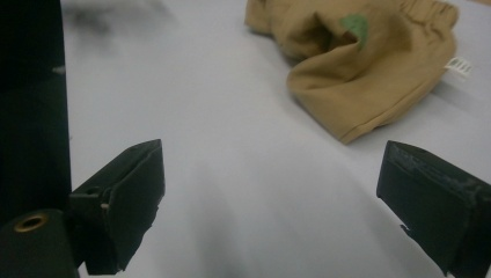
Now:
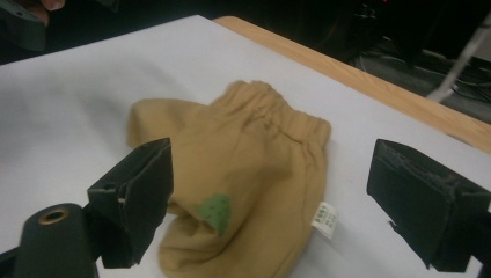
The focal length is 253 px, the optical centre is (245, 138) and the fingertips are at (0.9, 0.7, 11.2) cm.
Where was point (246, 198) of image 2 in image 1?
[377, 38]
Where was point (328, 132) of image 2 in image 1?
[455, 16]
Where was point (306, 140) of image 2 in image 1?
[430, 21]
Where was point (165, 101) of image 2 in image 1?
out of view
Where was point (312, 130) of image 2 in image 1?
[438, 11]
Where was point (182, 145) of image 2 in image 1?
out of view
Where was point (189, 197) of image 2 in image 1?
[333, 12]
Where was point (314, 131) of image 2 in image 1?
[440, 12]
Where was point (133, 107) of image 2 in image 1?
out of view
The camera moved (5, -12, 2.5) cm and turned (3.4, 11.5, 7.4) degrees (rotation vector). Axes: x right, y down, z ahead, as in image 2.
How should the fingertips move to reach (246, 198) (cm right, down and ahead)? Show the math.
Match in image 1: (377, 38)
Lens distortion: small
Corrected for the turn = (377, 38) rotated by (-3.4, -11.5, -7.4) degrees = (305, 50)
Shift in y = 50 - 198 = -148 px
Pixels from centre = 50 - 138 = -88 px
Depth = (focal length * move down - pixels from centre * move ahead) / shift = (253 * (-12) - (-88) * 2.5) / (-148) = (-3036 - (-220)) / (-148) = -2816 / (-148) = 19.0 cm
Right of the camera = (x - centre x) * depth / focal length = (246 - 245) * 19.0 / 253 = 0.1 cm
Down from the camera = (y - centre y) * depth / focal length = (198 - 138) * 19.0 / 253 = 4.5 cm
Offset = (right, down, depth) - fingertips = (0.1, 4.5, 19.0) - (0.9, 0.7, 11.2) = (-0.8, 3.8, 7.8) cm
Between the fingers? no
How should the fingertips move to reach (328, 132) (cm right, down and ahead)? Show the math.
Match in image 1: (455, 16)
Lens distortion: small
Corrected for the turn = (455, 16) rotated by (-3.4, -11.5, -7.4) degrees = (363, 28)
Shift in y = 28 - 132 = -104 px
Pixels from centre = 28 - 138 = -110 px
Depth = (focal length * move down - pixels from centre * move ahead) / shift = (253 * (-12) - (-110) * 2.5) / (-104) = (-3036 - (-275)) / (-104) = -2761 / (-104) = 26.5 cm
Right of the camera = (x - centre x) * depth / focal length = (328 - 245) * 26.5 / 253 = 8.7 cm
Down from the camera = (y - centre y) * depth / focal length = (132 - 138) * 26.5 / 253 = -0.6 cm
Offset = (right, down, depth) - fingertips = (8.7, -0.6, 26.5) - (0.9, 0.7, 11.2) = (7.8, -1.3, 15.3) cm
Between the fingers? no
